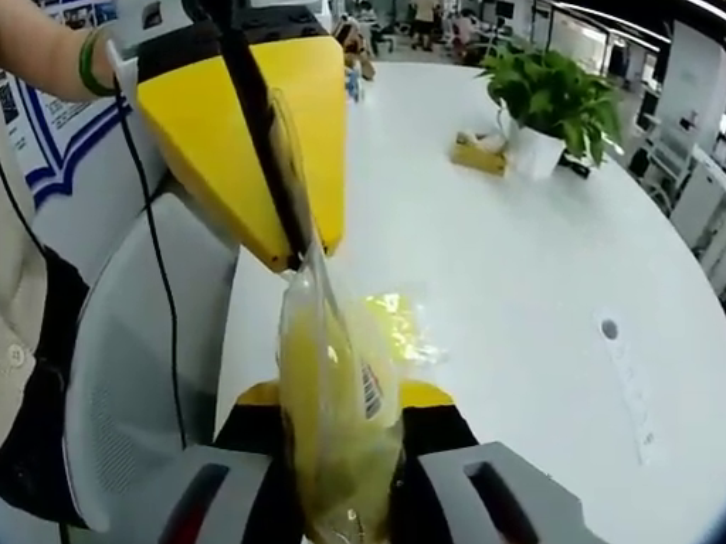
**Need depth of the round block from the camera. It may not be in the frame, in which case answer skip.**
skip

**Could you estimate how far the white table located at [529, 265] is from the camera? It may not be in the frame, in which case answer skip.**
~463 mm

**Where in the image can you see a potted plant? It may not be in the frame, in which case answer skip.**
[550, 101]

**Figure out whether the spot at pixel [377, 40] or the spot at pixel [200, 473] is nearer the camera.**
The spot at pixel [200, 473]

